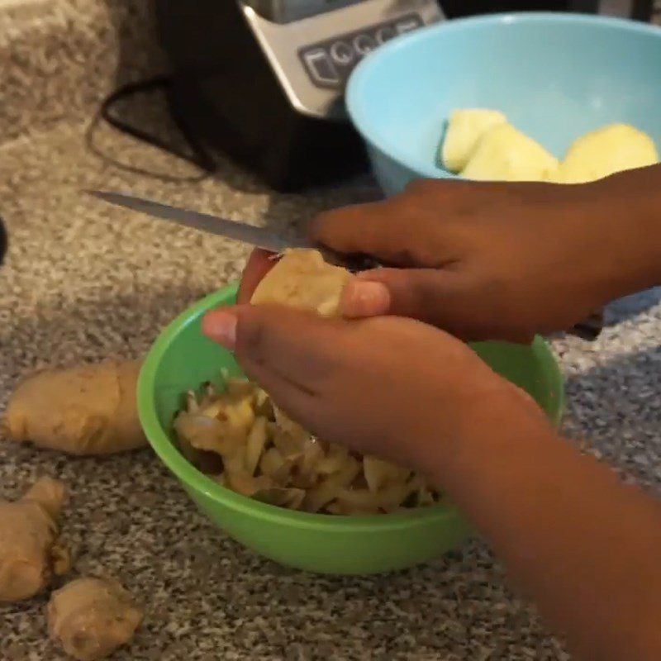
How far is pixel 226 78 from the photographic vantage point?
79 centimetres

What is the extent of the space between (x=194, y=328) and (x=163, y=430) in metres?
0.09

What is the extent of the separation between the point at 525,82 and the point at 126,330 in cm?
40

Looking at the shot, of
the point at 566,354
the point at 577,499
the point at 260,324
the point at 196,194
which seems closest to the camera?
the point at 577,499

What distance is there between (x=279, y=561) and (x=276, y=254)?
164 mm

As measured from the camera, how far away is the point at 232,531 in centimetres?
48

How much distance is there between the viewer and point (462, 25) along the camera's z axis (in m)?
0.77

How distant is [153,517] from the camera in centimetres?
55

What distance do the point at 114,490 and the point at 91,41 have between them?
47 centimetres

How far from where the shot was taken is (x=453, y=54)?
0.78m

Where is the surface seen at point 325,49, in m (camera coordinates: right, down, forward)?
(0.00, -0.23, 0.75)

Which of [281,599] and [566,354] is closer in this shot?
[281,599]

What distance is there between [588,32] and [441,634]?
1.70 ft

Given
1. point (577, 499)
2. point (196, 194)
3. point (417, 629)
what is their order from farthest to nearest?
point (196, 194)
point (417, 629)
point (577, 499)

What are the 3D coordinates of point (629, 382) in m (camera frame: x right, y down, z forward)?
(0.21, 0.04, 0.64)

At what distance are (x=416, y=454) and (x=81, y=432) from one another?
254 mm

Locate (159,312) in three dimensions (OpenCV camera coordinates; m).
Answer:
(-0.13, -0.01, 0.70)

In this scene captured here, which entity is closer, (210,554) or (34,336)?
(210,554)

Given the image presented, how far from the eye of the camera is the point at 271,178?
0.82 metres

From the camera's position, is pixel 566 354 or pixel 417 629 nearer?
pixel 417 629

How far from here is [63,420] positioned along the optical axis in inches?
21.9

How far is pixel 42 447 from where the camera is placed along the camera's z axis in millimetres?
583

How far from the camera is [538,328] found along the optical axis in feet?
1.53
